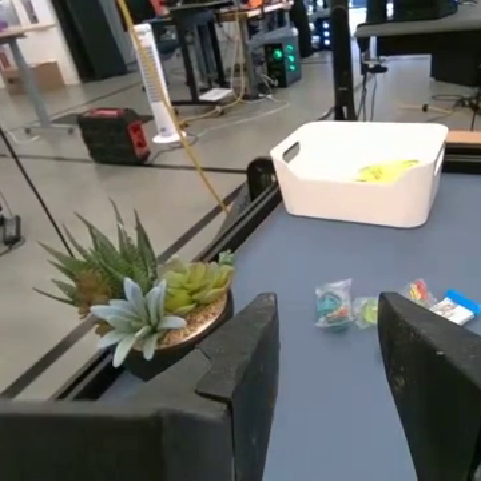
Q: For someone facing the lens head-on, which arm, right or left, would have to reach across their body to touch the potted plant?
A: left
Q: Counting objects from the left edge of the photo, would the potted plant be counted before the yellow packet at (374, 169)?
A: yes
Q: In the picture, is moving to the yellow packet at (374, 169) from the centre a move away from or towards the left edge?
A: away from
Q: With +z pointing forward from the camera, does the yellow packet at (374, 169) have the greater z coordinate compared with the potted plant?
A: yes
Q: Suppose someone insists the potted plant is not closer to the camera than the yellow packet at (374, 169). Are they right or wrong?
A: wrong
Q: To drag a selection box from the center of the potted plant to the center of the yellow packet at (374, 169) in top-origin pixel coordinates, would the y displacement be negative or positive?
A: negative
